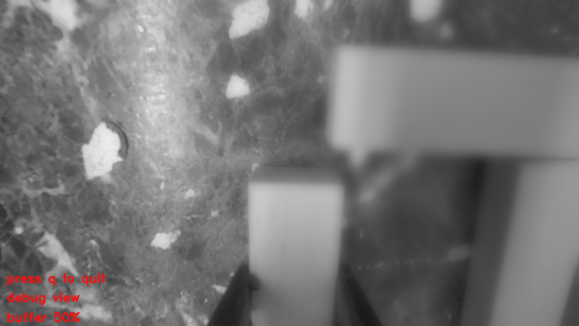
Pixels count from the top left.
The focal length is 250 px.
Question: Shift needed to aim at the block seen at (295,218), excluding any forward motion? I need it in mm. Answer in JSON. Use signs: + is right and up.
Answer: {"right_mm": 1, "up_mm": 32}

